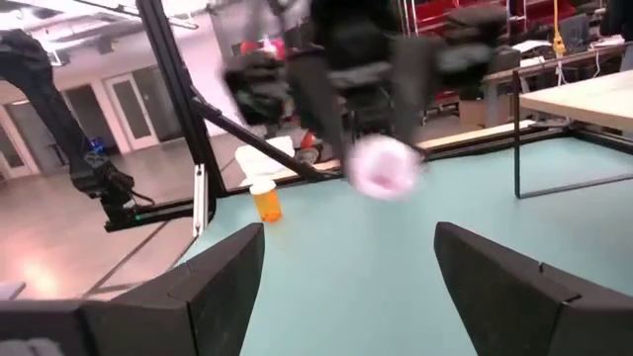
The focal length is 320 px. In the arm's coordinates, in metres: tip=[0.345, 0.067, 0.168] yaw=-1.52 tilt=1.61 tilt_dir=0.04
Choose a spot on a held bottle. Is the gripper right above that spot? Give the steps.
Held bottle: pixel (382, 165)
Going straight down, the gripper lands: below the image
Gap right in the image: about 0.024 m
Gap up in the image: about 0.068 m
Image right, in the arm's axes = (cos(yaw), sin(yaw)) = (cos(-1.52), sin(-1.52)) = (0.051, -0.999)
Image up, in the arm's axes = (-sin(yaw), cos(yaw)) = (0.999, 0.051)
Move = gap right * image right + gap up * image up = 0.024 * (0.051, -0.999) + 0.068 * (0.999, 0.051) = (0.069, -0.021) m
Goal = tip + move = (0.345, 0.067) + (0.069, -0.021) = (0.414, 0.046) m
Length of the move = sqrt(0.069^2 + (-0.021)^2) = 0.072 m
Lined up (within 0.02 m)? 0.072 >= 0.02, so no
